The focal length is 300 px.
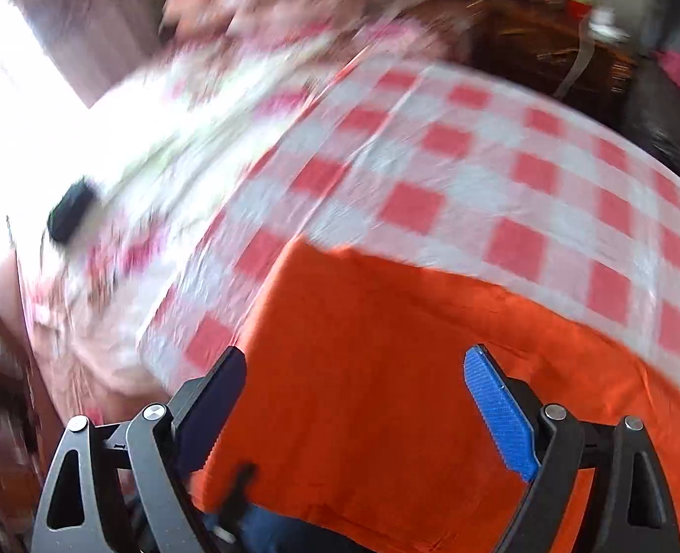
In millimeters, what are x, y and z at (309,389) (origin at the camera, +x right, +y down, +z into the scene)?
(-23, 83, 212)

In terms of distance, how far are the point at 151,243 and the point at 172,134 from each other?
0.366 meters

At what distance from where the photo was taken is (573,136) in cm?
28.7

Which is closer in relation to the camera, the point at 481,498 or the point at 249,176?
the point at 481,498

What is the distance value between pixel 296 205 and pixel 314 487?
10.82 inches

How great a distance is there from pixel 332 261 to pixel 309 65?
709 millimetres

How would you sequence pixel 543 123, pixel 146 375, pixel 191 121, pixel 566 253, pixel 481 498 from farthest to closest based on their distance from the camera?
pixel 191 121 → pixel 146 375 → pixel 543 123 → pixel 566 253 → pixel 481 498

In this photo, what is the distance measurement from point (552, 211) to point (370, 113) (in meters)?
0.259

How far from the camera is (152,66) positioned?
1.141 metres

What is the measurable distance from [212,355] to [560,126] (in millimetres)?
512

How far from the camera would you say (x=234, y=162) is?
56.8 centimetres

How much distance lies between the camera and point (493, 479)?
175 millimetres

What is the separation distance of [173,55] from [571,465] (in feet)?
6.085

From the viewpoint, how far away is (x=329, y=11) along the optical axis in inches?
29.27

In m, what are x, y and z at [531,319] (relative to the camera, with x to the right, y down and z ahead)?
(0.148, 0.034, 0.201)

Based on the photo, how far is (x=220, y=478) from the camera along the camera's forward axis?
0.146m

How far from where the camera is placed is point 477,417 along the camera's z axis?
0.197 meters

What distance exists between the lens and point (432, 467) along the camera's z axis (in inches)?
7.55

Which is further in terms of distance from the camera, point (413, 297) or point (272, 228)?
point (272, 228)

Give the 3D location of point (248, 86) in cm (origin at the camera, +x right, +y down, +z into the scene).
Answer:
(-26.0, -51.8, 69.6)

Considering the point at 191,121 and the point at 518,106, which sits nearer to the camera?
the point at 518,106

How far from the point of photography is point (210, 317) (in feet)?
0.978

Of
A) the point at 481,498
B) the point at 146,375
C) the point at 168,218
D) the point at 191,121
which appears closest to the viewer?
the point at 481,498
